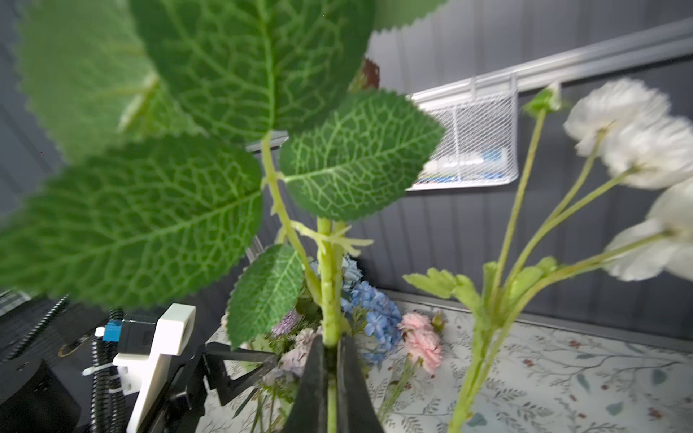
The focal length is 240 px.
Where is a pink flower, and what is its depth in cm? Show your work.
Pixel: (422, 340)
Opposite edges: (409, 353), (441, 349)
Size in the image = √((441 - 409)² + (353 - 349)²) = 32 px
True size ≈ 5.9 cm
Depth = focal length · true size / size in the image = 240 · 5.9 / 32 = 44.2 cm
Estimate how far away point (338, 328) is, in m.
0.087
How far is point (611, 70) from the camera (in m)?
0.303
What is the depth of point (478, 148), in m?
0.336
